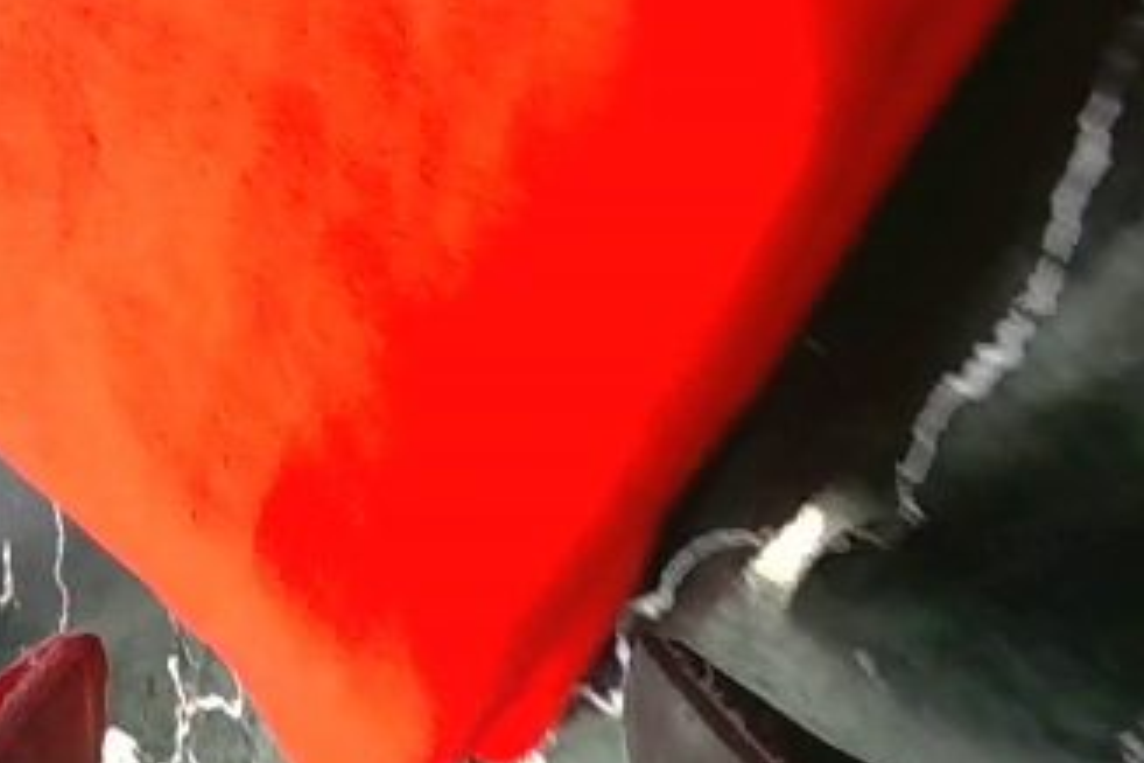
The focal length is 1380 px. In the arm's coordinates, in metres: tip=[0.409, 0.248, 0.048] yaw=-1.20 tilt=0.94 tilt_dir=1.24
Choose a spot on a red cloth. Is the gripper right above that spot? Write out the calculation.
Red cloth: at (337, 75)
Where the gripper would land: (430, 633)
Offset right in the image ≈ -0.006 m
Offset up in the image ≈ 0.061 m
Image right, in the arm's axes = (cos(yaw), sin(yaw)) = (cos(-1.20), sin(-1.20)) = (0.362, -0.932)
Image up, in the arm's axes = (-sin(yaw), cos(yaw)) = (0.932, 0.362)
Move = offset right * image right + offset up * image up = -0.006 * (0.362, -0.932) + 0.061 * (0.932, 0.362) = (0.055, 0.028) m
Goal = tip + move = (0.409, 0.248) + (0.055, 0.028) = (0.464, 0.276) m
Length of the move = sqrt(0.055^2 + 0.028^2) = 0.062 m
Lined up (within 0.02 m)? 0.062 >= 0.02, so no
